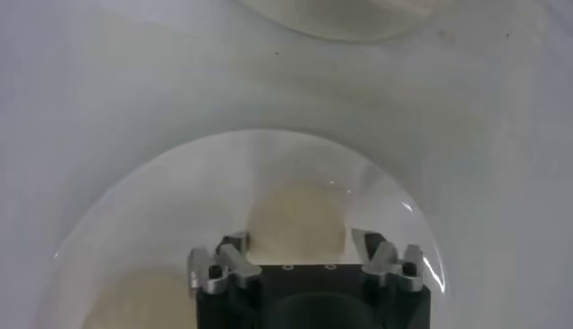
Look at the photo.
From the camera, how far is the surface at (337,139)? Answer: 0.253 m.
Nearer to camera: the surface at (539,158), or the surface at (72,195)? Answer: The surface at (72,195).
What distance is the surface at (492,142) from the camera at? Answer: 0.285 m.
